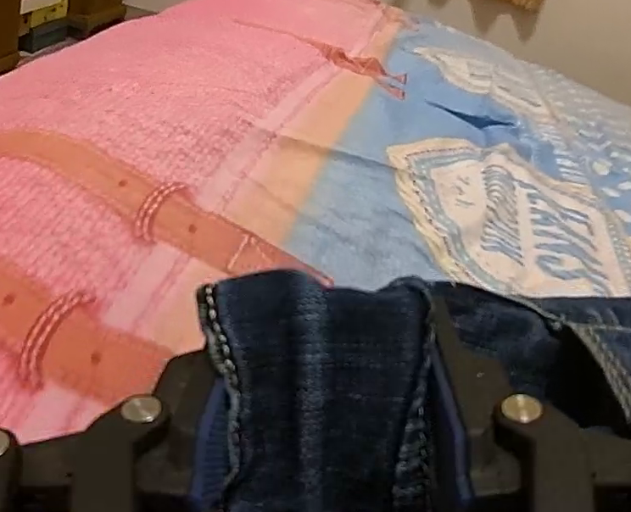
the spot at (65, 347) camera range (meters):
0.246
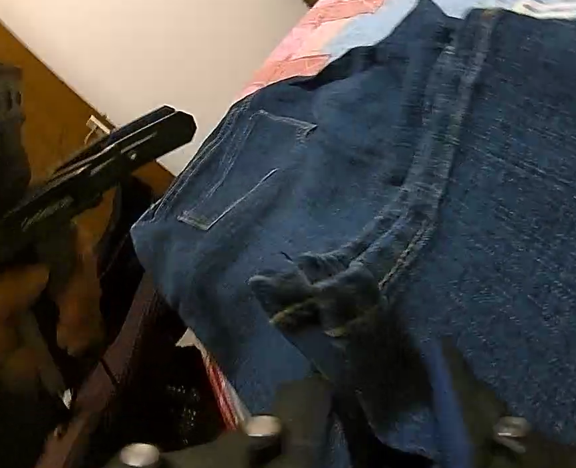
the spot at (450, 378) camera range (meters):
0.087
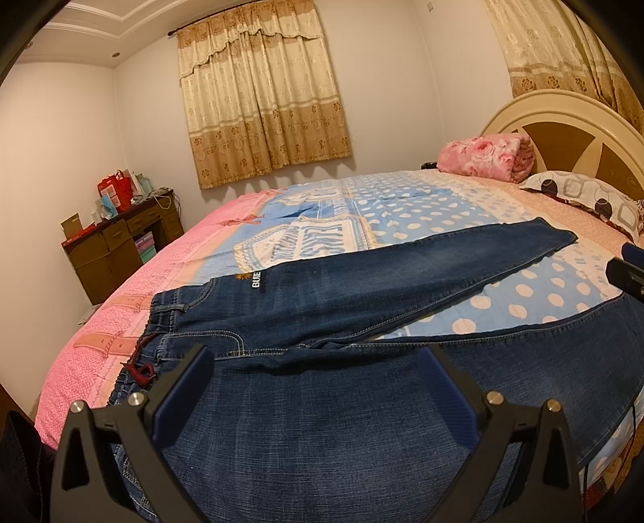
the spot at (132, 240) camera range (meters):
1.551
